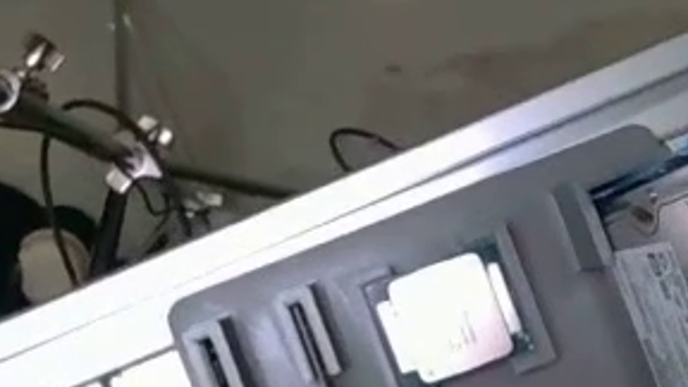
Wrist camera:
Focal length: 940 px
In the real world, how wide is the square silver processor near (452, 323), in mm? ~50 millimeters
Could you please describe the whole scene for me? A dark grey tray or holder with raised slots sits at an angle in the lower part of the view, holding a shiny, square, silver processor-like part. A bright silver metal edge runs diagonally behind it, and a printed label is partly visible at the right. Beyond the edge is a plain greyish surface, with dark rods, metal clamps or knobs and black cables at the upper left.
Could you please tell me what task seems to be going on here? It looks like computer hardware is being handled or assembled, perhaps a processor being placed in or taken from a grey holder.
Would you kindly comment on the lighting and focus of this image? The image is rather soft and blurry, with bright, overexposed highlights on the shiny metal surfaces.
